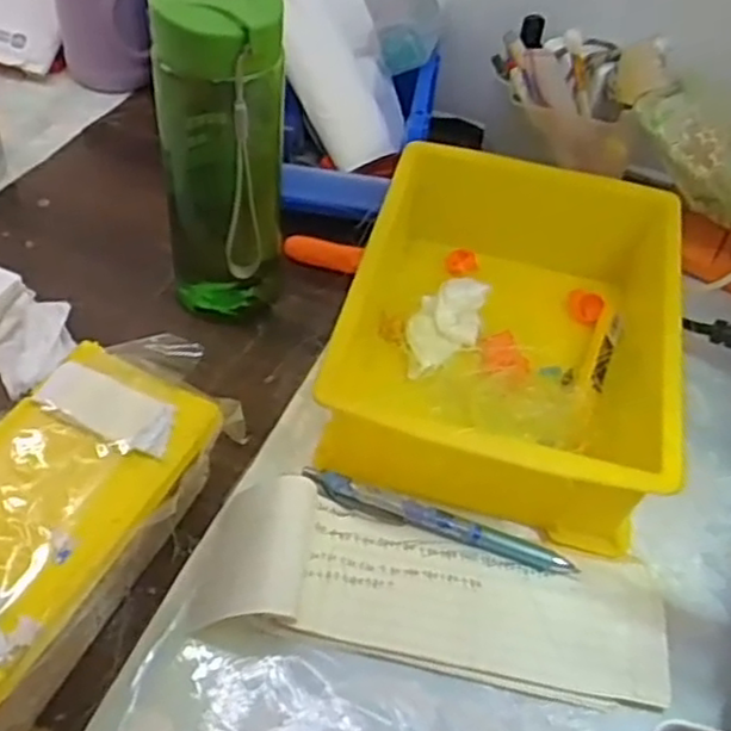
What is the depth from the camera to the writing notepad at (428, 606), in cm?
40.4
